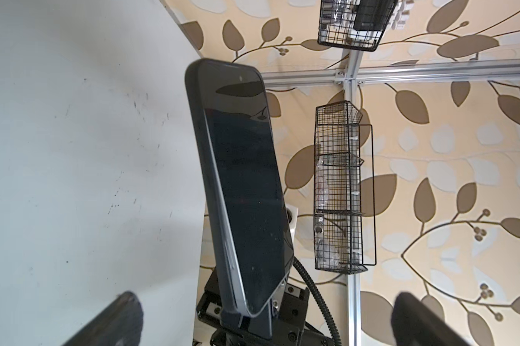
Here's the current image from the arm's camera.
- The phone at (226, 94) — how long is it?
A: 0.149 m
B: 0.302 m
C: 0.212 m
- A
